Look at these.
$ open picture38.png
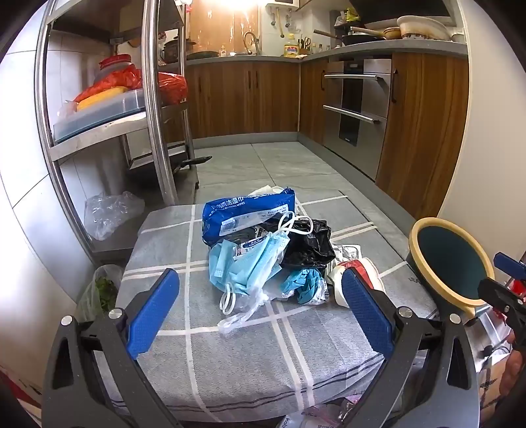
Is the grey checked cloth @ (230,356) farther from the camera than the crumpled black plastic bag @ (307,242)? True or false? False.
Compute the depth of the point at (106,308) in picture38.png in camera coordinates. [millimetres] 369 millimeters.
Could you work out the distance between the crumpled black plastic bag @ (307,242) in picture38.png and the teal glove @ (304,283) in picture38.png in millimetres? 52 millimeters.
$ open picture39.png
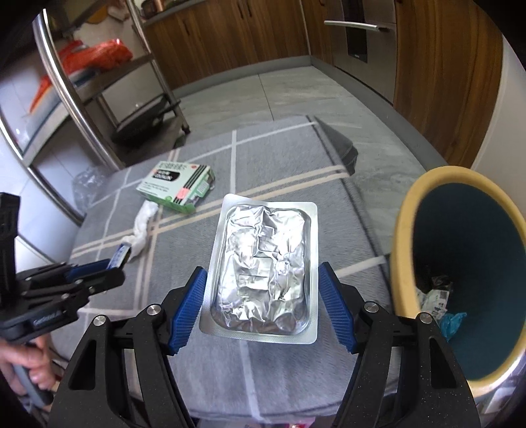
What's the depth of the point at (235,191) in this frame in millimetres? 252 millimeters.
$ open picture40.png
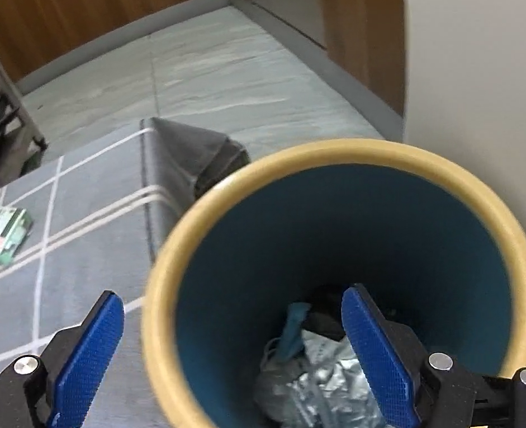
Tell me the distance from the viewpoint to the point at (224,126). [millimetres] 781 millimeters.
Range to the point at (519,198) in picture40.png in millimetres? 203 millimeters.
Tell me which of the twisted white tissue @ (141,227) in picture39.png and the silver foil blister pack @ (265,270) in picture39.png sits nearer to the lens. The silver foil blister pack.
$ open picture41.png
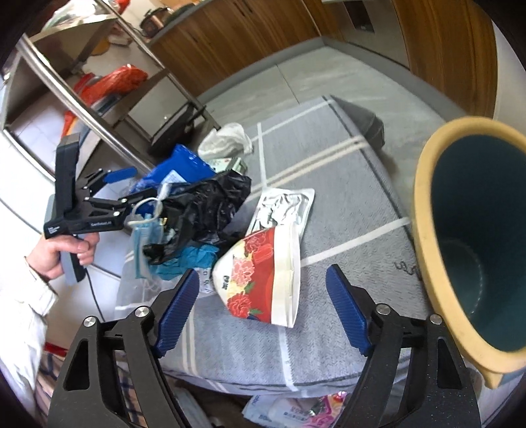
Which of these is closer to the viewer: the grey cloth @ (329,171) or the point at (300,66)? The grey cloth @ (329,171).
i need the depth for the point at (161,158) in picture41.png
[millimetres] 869 millimeters.
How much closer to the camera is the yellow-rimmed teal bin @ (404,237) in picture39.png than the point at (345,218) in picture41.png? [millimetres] 51 millimeters.
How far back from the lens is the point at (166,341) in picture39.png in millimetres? 58 millimeters.
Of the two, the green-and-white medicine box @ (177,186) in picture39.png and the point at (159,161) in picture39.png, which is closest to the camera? The green-and-white medicine box @ (177,186) in picture39.png.
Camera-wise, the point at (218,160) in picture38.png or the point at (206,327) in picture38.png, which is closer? The point at (206,327) in picture38.png.
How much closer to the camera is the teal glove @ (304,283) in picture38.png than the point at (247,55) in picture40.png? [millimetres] 782 millimeters.
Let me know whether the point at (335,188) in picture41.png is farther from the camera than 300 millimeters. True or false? False.
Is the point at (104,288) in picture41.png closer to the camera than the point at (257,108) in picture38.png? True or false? True.
